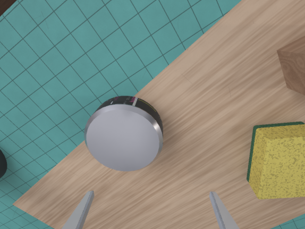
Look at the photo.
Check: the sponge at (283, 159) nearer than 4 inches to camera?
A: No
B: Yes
A
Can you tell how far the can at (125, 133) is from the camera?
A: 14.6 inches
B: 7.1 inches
B
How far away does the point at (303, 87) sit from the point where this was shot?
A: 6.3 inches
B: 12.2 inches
A
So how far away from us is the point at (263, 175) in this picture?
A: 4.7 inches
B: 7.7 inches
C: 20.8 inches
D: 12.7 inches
B
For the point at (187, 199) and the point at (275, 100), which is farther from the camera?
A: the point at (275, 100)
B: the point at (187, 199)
B
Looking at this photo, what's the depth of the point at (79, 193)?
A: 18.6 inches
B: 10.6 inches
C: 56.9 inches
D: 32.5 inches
B
